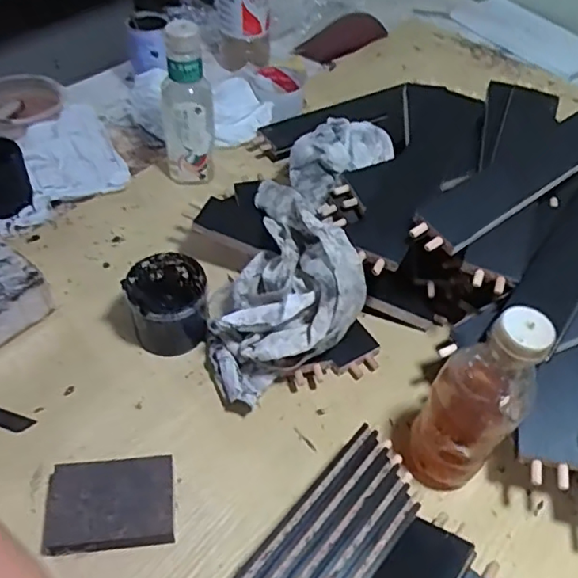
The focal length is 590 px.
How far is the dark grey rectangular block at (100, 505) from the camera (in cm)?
49.5
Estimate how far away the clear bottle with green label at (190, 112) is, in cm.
73.5
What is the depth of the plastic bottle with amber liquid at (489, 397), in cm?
48.5
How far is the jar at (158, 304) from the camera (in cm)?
60.8
